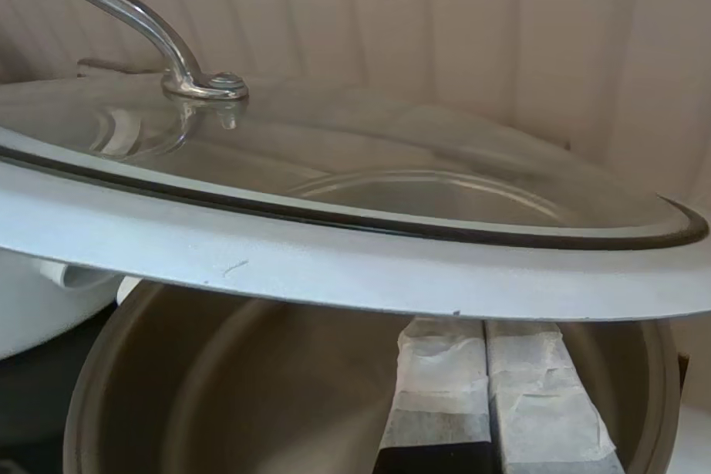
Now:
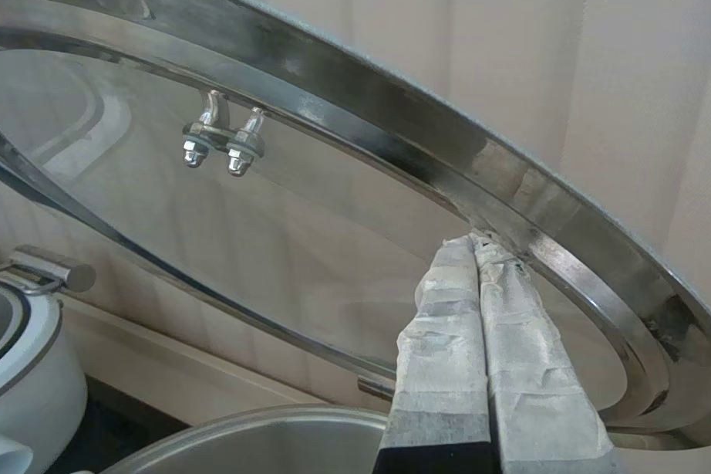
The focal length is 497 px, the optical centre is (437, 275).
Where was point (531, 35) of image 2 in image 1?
out of view
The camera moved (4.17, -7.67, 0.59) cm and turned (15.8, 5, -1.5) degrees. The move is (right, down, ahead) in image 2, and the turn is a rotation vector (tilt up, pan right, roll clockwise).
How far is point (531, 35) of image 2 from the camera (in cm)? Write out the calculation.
In image 1: out of view, so can't triangulate
Estimated depth ≈ 28.4 cm
